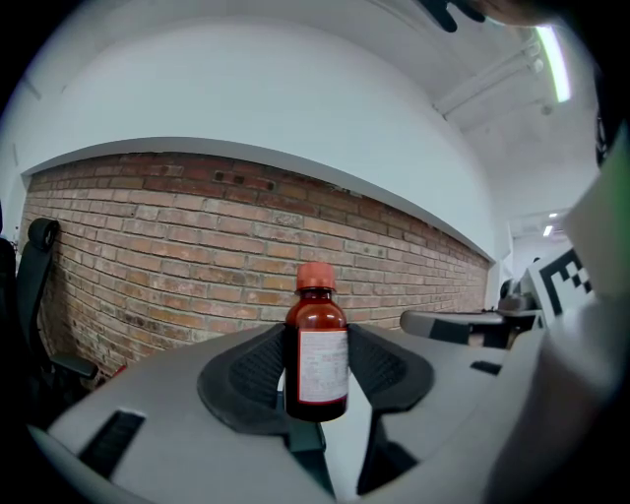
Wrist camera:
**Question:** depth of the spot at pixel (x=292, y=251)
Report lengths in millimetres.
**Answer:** 540 millimetres

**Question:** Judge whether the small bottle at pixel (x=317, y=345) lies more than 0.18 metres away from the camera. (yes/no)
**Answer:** no

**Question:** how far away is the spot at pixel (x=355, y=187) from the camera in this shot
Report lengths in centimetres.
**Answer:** 55.0 centimetres

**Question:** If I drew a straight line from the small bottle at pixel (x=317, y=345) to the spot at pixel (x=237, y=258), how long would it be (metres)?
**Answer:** 0.478 metres

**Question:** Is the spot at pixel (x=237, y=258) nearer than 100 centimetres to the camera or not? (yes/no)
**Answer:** yes

